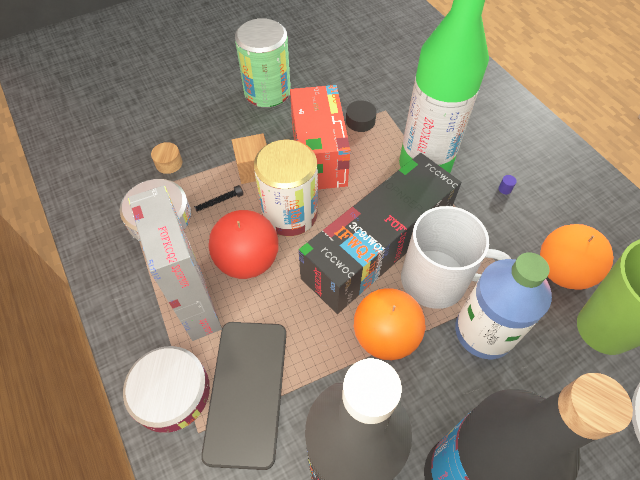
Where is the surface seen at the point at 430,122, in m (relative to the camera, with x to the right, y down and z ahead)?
(0.134, -0.143, 0.612)

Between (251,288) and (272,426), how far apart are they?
0.17m

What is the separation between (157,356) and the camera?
0.54 metres

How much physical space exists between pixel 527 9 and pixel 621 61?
0.45m

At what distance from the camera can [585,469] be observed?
0.52 meters

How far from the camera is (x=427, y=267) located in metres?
0.54

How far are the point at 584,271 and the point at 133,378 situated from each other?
50.8cm

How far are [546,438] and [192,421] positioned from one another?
36.7 centimetres

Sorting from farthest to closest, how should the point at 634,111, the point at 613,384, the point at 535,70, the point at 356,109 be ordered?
the point at 535,70, the point at 634,111, the point at 356,109, the point at 613,384

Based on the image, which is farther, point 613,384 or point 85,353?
point 85,353

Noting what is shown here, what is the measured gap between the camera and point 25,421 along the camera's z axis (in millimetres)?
800

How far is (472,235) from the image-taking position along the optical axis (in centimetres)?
57.7

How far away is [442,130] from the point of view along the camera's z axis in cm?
61.7

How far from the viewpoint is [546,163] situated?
2.391ft

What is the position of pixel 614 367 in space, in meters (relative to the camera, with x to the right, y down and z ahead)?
(0.334, 0.144, 0.571)

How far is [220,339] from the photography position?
57.9 cm

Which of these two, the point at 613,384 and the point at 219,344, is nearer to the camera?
the point at 613,384
